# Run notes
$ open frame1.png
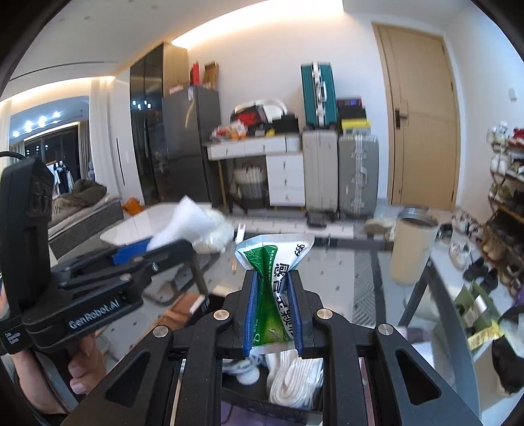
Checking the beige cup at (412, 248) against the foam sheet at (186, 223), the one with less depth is the foam sheet.
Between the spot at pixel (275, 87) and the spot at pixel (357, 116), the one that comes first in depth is the spot at pixel (357, 116).
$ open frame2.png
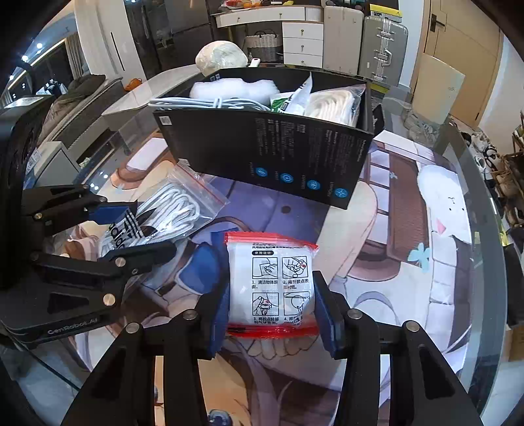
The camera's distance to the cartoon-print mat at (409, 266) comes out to 0.13 m.
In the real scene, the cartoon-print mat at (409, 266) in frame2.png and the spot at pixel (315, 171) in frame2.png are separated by 0.10 m, point to point.
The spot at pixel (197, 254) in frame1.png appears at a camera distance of 0.50 m.
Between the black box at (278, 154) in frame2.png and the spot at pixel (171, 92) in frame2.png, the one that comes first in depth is the black box at (278, 154) in frame2.png.
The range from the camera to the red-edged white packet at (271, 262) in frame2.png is 0.11 m.
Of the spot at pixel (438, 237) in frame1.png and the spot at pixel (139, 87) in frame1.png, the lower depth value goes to the spot at pixel (438, 237) in frame1.png.
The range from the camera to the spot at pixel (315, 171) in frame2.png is 0.13 m.
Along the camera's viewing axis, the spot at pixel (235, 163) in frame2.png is 0.16 m out.
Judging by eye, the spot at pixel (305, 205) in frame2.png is 0.16 m from the camera.
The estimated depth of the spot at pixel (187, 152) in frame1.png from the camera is 1.90 m.
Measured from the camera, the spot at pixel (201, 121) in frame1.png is 1.77 m away.
